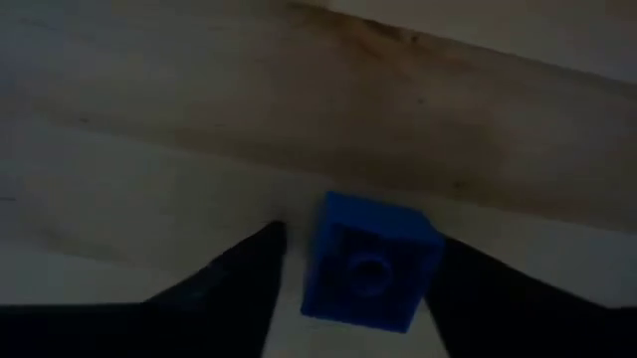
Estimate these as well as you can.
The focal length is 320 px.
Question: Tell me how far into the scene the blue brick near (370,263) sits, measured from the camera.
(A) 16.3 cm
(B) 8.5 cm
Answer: (B)

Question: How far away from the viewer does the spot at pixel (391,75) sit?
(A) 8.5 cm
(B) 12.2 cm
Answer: (A)

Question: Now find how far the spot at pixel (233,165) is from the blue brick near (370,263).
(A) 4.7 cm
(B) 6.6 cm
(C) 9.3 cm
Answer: (A)

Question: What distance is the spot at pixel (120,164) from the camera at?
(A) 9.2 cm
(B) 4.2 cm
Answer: (A)

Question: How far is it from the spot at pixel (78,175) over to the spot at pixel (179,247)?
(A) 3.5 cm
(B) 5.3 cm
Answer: (A)

